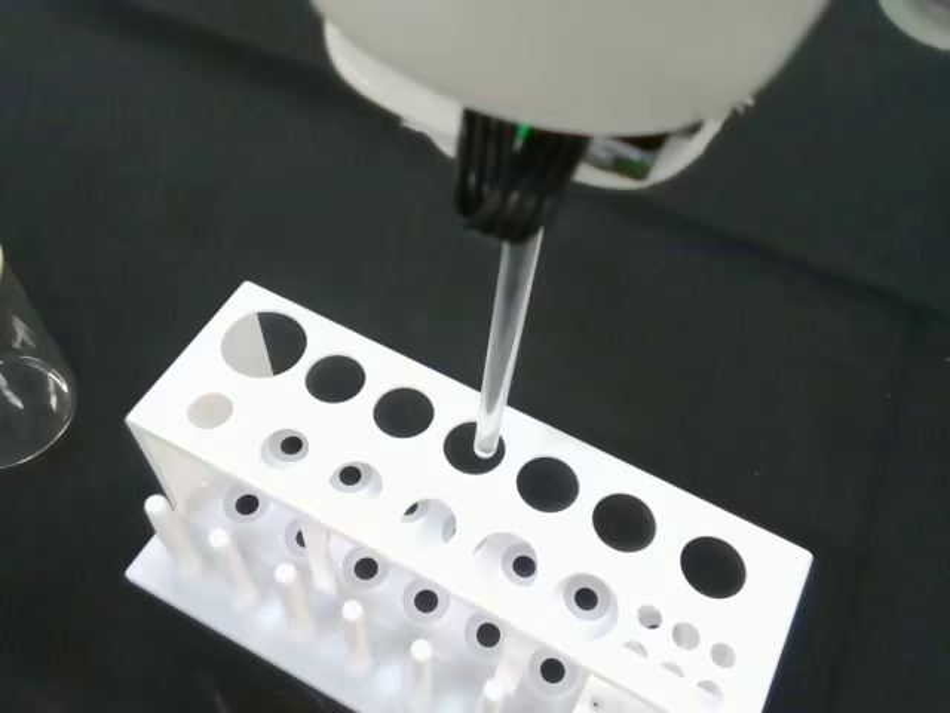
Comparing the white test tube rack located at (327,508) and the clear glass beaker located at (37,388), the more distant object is the clear glass beaker.
